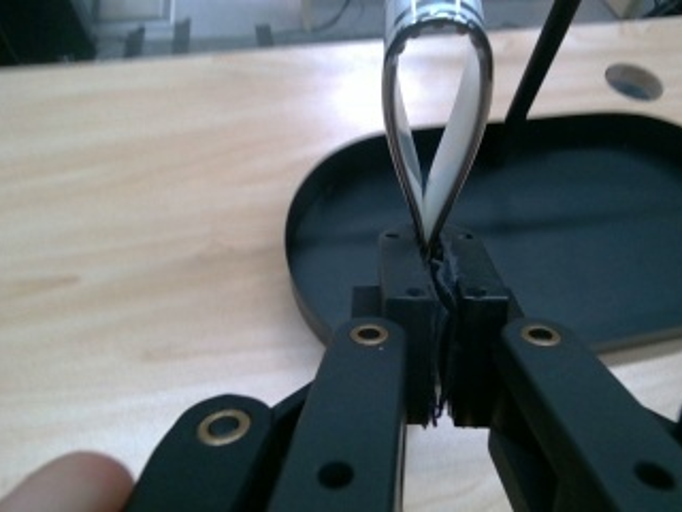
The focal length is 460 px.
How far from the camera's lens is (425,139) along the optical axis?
30.4cm

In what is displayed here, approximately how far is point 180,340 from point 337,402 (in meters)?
0.205

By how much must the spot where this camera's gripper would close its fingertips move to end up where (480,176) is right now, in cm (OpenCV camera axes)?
(7.5, -5.6, 19.4)

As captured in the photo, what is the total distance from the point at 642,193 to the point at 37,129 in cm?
41.5

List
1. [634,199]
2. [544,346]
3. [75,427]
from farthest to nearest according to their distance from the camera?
[634,199] → [75,427] → [544,346]

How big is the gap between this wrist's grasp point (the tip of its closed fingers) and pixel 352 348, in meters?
0.043

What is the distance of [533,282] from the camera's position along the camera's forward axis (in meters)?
0.262

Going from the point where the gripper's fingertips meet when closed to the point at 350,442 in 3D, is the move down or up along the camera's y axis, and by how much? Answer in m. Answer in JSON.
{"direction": "down", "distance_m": 0.020}

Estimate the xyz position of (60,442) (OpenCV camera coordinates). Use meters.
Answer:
(-0.127, 0.085, 0.221)

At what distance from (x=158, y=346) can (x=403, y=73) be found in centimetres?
27.2

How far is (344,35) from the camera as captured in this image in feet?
4.858

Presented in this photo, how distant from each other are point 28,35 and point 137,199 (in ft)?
3.749

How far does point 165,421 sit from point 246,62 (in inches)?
10.79

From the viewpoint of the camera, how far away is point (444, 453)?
0.707ft

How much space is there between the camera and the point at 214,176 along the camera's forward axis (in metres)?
0.309

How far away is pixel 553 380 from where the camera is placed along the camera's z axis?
6.3 cm

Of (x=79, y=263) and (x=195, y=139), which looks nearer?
(x=79, y=263)

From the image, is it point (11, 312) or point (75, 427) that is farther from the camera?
point (11, 312)

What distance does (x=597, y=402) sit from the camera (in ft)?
0.189

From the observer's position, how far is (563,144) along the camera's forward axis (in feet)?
1.017

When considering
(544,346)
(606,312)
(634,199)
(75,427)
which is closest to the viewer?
(544,346)

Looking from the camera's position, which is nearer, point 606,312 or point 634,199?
point 606,312

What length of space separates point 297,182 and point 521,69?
218 mm

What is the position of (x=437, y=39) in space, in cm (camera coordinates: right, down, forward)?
(8.5, -18.9, 39.6)

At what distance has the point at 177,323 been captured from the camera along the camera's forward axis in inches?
9.95

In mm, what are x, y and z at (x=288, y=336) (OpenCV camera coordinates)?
(-27, 42, 249)

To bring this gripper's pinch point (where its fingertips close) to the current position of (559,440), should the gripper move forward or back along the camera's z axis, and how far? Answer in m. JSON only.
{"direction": "back", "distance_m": 0.055}
